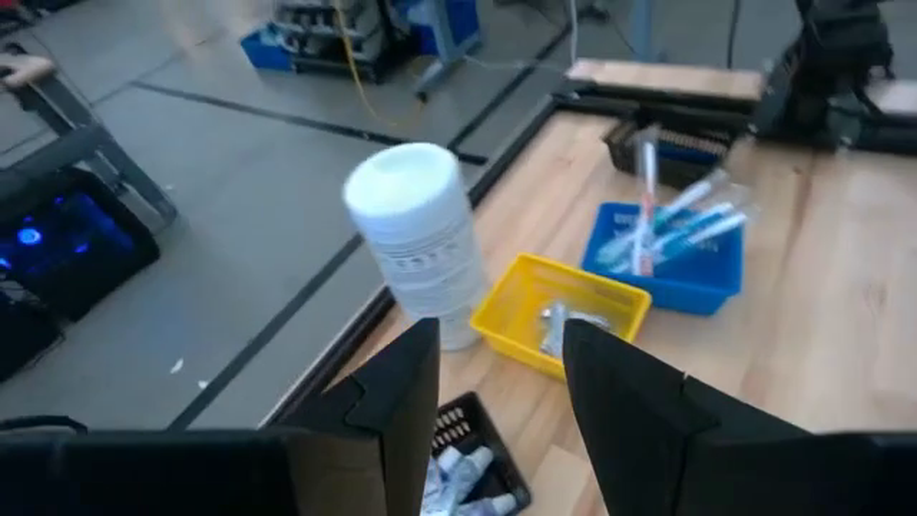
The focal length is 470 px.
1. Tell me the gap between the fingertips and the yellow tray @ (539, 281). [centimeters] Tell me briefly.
The straight-line distance between the gripper tips and the yellow tray @ (539, 281) is 44.2 centimeters.
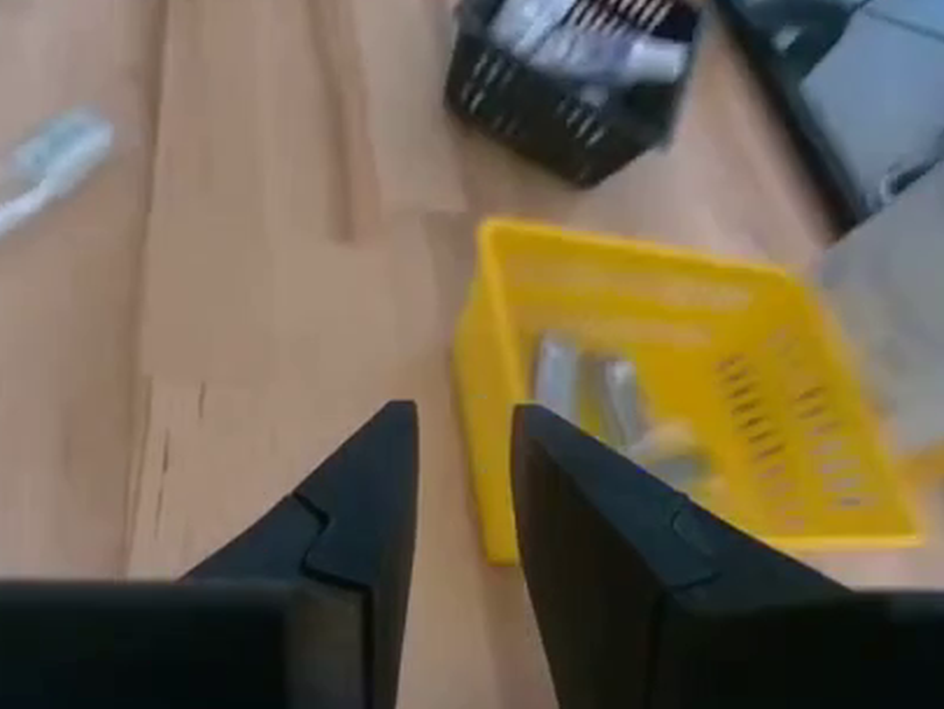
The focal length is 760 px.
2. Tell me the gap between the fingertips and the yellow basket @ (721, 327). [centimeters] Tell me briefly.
The straight-line distance between the gripper tips and the yellow basket @ (721, 327) is 24.7 centimeters.
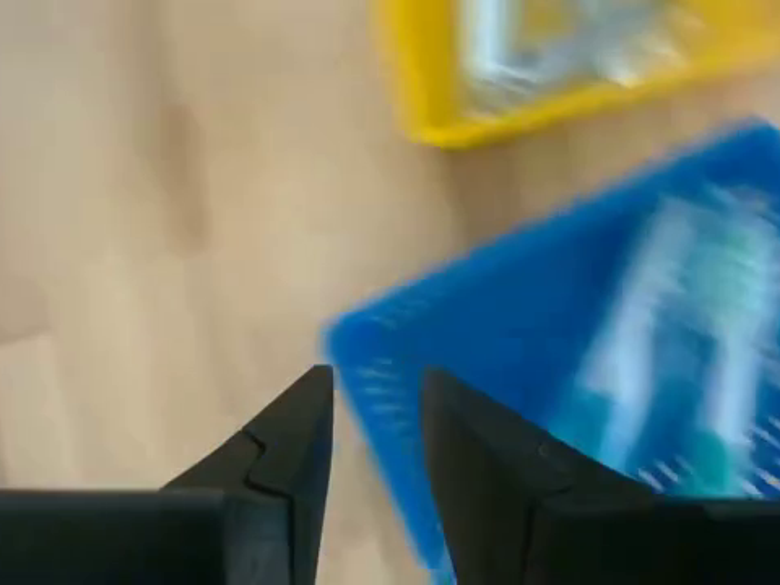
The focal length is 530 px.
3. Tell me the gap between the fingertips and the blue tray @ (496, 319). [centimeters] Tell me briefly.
The straight-line distance between the gripper tips and the blue tray @ (496, 319) is 9.3 centimeters.
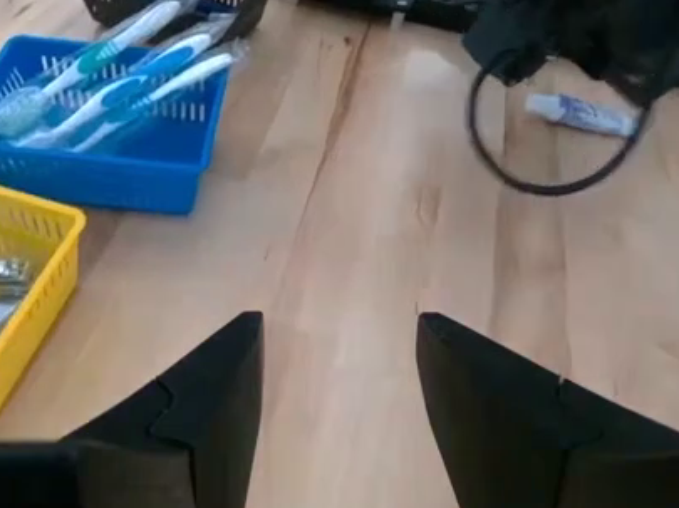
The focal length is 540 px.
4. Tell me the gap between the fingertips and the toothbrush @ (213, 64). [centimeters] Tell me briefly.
The straight-line distance between the gripper tips and the toothbrush @ (213, 64) is 30.0 centimeters.
